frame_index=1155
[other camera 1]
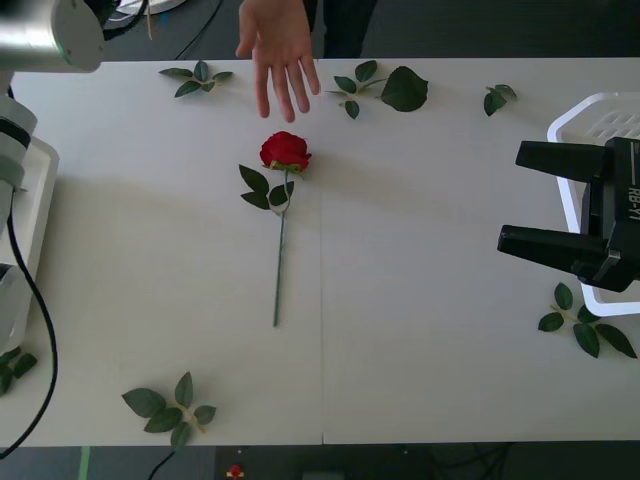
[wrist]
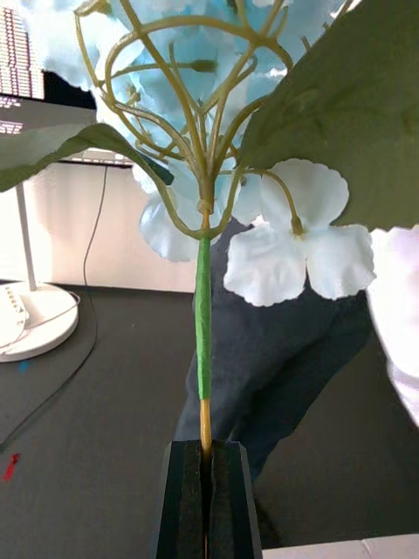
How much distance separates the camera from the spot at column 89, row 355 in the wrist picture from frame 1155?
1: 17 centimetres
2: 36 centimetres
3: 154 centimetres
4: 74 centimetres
3

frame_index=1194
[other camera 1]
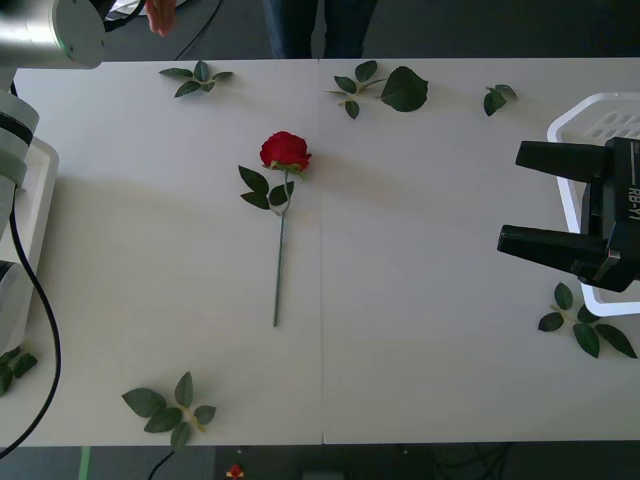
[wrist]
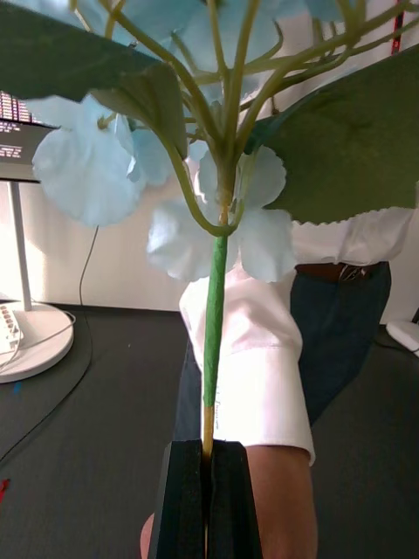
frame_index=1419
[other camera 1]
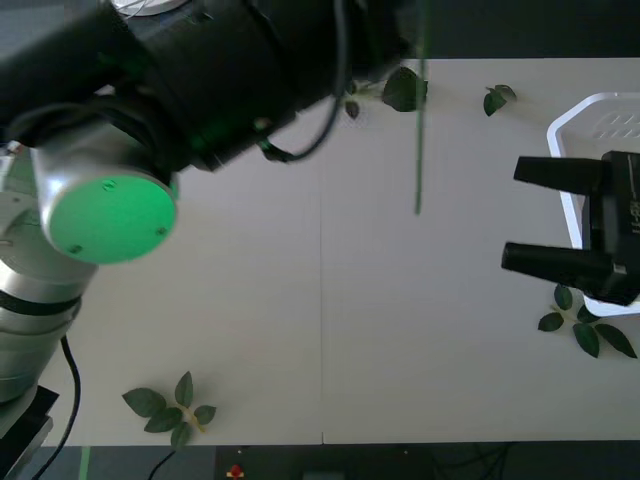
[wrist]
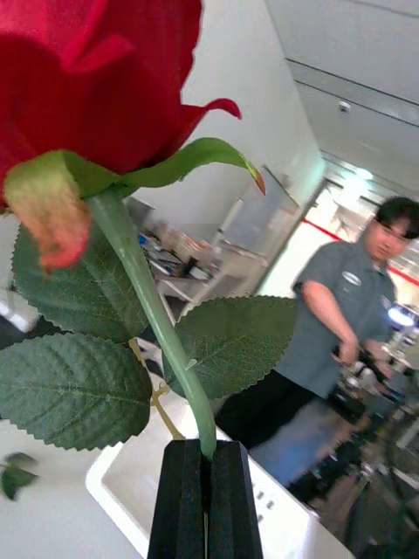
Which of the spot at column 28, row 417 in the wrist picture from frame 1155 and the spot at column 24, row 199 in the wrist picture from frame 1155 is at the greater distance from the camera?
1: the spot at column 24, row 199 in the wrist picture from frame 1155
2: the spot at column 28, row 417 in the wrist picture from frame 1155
1

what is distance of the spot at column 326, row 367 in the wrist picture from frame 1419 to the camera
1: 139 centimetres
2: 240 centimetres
1

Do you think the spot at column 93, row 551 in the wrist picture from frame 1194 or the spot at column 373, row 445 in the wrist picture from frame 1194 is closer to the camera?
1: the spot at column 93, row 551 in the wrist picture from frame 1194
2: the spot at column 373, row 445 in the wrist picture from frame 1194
1

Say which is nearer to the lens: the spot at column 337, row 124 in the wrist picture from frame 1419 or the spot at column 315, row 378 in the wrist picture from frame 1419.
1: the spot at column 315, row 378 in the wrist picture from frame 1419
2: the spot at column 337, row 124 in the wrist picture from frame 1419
1

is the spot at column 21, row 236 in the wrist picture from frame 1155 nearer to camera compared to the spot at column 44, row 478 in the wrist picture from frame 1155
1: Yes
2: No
2

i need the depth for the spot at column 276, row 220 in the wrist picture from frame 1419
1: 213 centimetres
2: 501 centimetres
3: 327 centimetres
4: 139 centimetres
2

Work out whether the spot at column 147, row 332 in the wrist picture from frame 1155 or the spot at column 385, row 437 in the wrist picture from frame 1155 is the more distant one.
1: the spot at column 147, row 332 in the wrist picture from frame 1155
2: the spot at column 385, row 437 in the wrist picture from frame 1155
1

